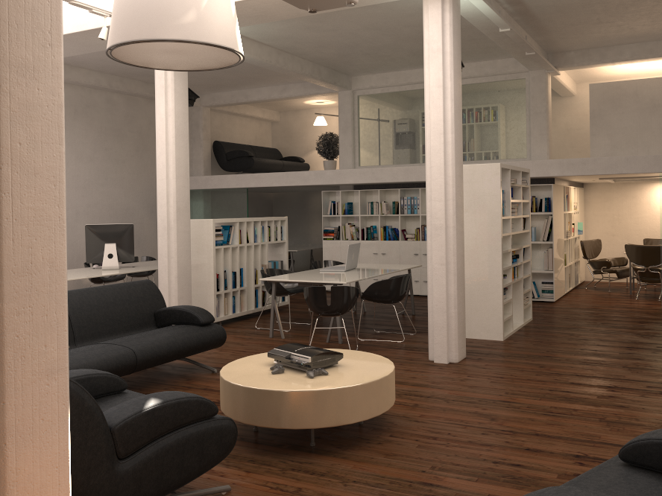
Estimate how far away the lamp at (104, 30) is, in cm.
979.9
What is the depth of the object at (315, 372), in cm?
588.1
